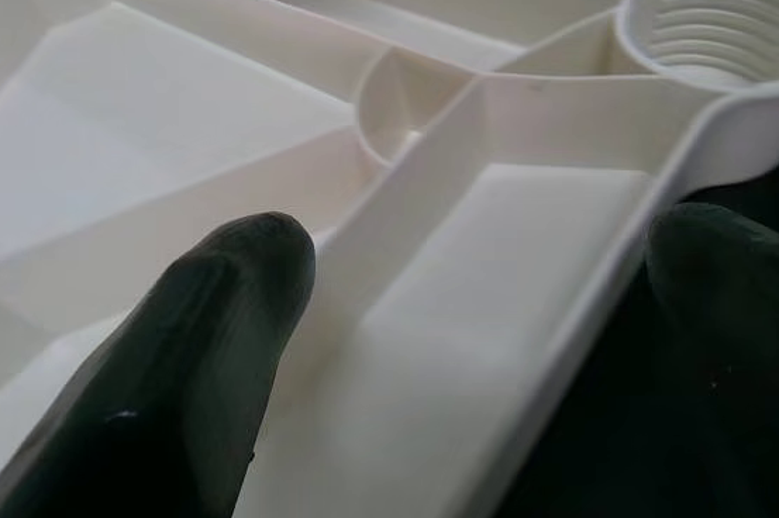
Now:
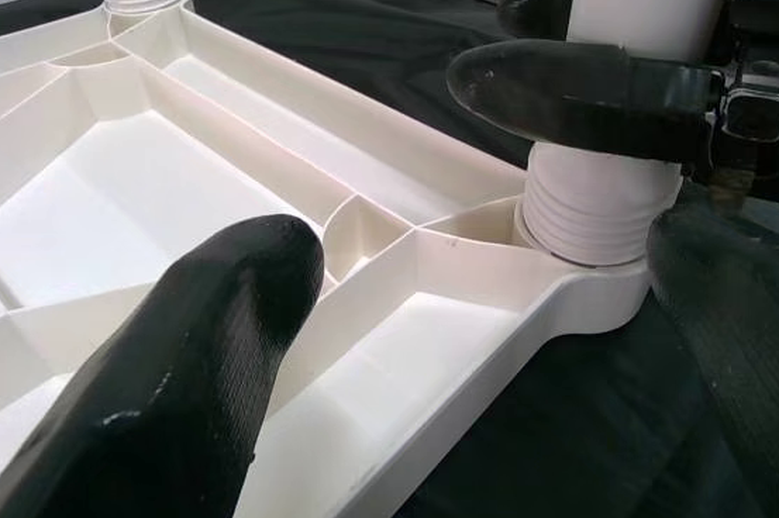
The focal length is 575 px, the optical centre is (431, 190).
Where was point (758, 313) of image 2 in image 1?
on the gripper
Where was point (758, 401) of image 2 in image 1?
on the gripper
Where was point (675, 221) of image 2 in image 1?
on the gripper
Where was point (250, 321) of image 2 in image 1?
on the gripper
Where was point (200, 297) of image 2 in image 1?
on the gripper
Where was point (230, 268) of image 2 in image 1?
on the gripper
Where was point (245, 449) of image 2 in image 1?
on the gripper
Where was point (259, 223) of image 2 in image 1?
on the gripper
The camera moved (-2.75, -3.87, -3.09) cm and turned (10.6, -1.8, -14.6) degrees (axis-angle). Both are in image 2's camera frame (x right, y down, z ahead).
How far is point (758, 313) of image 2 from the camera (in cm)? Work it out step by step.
In image 1: it moves with the camera, so can't triangulate
Estimated depth ≈ 7.1 cm
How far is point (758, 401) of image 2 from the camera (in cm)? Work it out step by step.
In image 1: it moves with the camera, so can't triangulate
Estimated depth ≈ 7.1 cm
